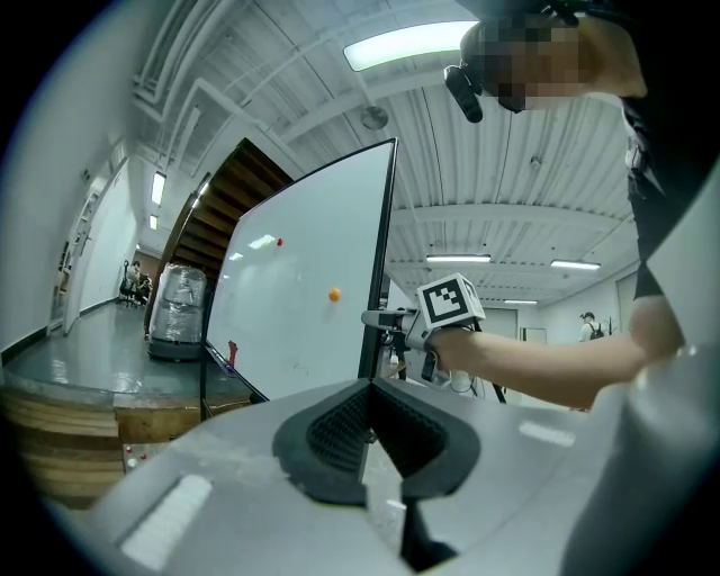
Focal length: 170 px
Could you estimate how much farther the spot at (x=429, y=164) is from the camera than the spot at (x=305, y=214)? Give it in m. 1.0 meters
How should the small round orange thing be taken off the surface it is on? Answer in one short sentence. Grip it gently by its sides and pull it straight away from the surface.
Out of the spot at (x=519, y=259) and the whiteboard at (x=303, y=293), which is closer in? the whiteboard at (x=303, y=293)
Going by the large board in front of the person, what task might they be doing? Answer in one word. Cleaning
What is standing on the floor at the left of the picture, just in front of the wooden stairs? A bulky object wrapped in clear plastic
